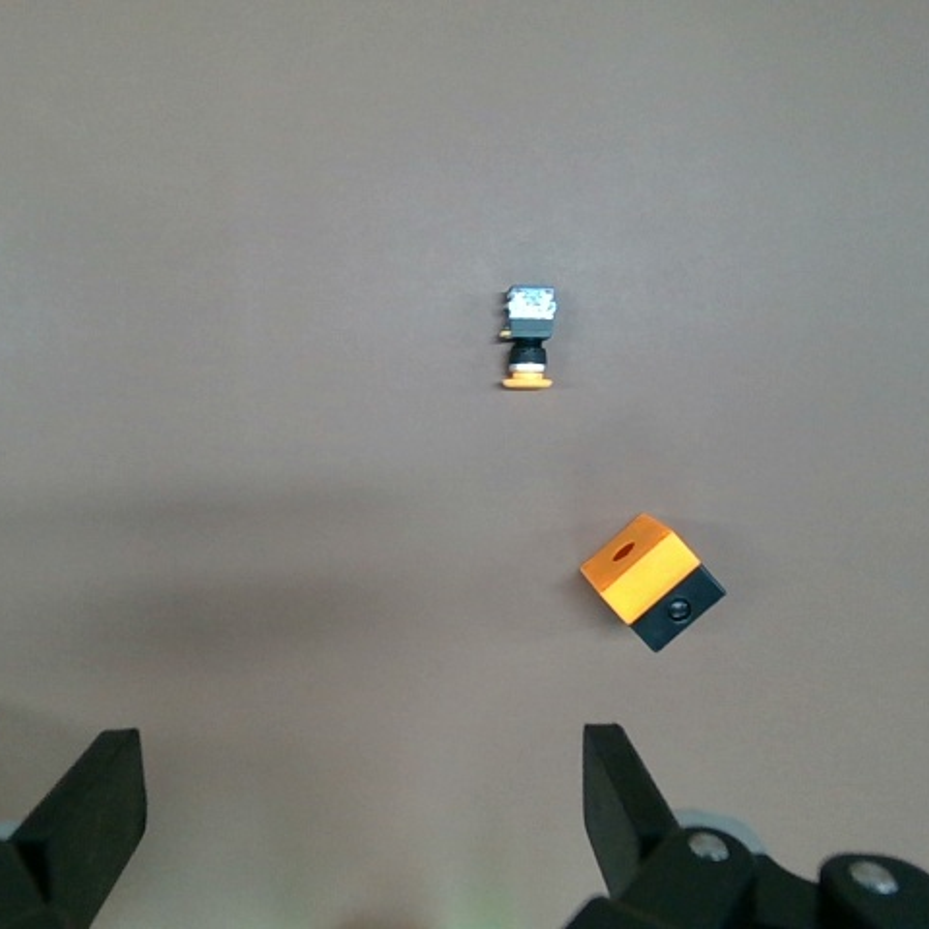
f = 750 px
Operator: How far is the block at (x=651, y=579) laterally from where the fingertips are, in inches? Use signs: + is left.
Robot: -7.5
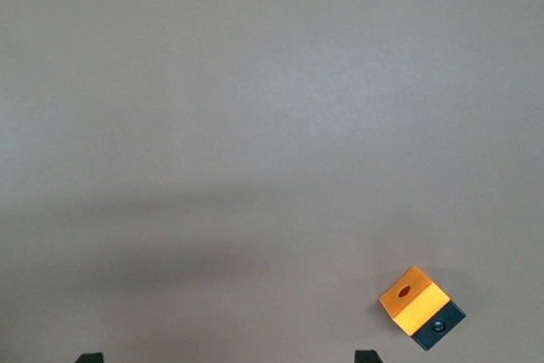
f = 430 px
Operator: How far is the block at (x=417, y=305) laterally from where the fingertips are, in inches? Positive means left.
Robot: -8.6
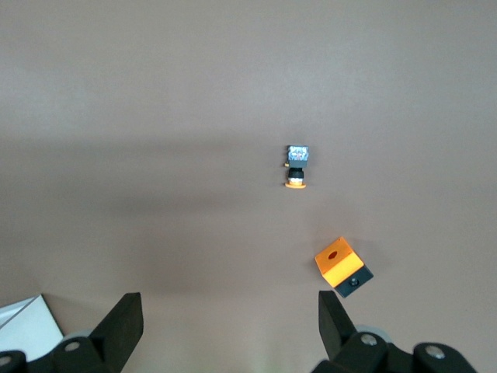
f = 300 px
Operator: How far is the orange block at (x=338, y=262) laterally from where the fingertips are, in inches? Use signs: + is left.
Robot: -6.9
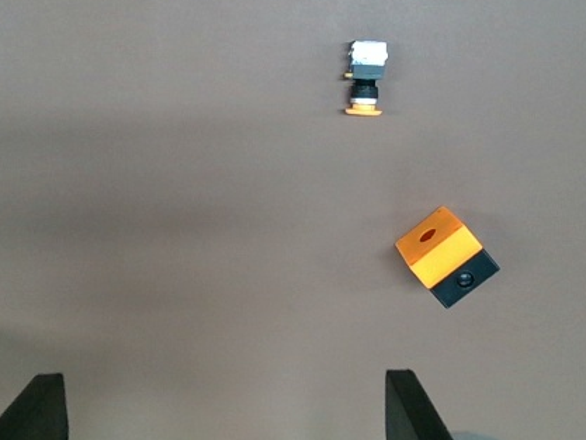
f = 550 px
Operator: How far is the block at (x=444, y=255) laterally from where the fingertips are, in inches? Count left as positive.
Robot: -8.0
